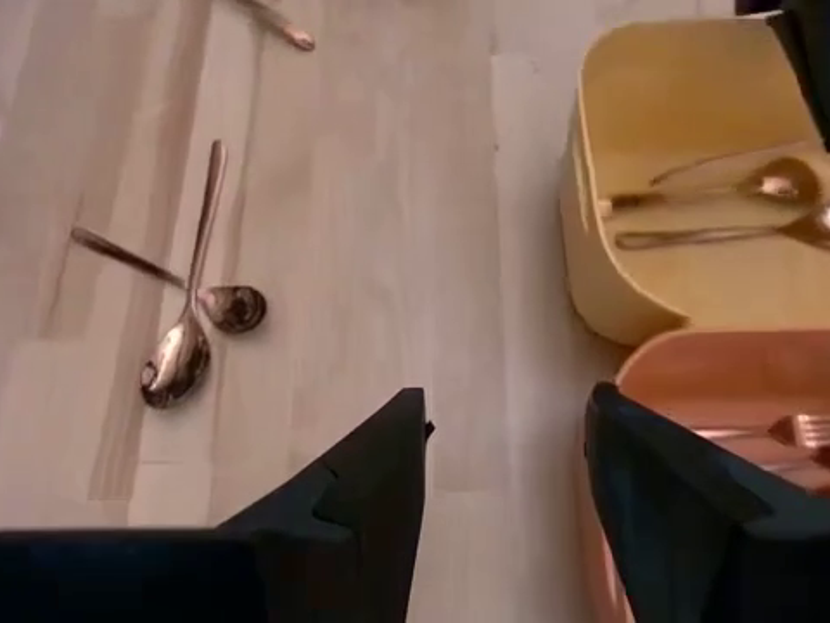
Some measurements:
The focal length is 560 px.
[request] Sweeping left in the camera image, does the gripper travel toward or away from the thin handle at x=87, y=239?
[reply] Toward
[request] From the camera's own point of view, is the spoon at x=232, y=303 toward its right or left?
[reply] Left
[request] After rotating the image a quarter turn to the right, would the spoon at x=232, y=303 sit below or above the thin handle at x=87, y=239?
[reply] Below
